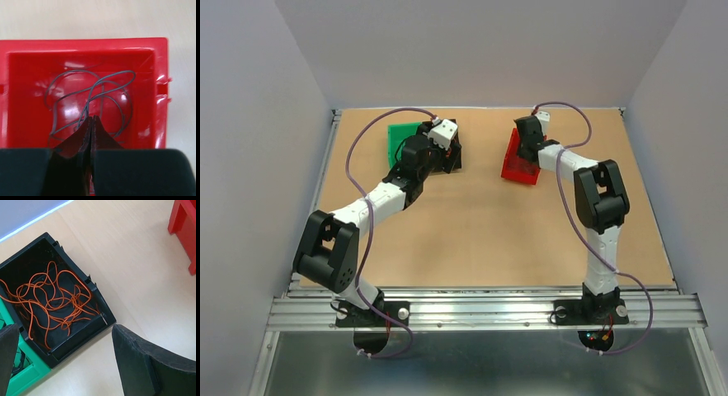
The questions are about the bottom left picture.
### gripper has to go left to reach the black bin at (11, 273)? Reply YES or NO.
YES

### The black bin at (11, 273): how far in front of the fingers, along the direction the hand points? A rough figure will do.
17 cm

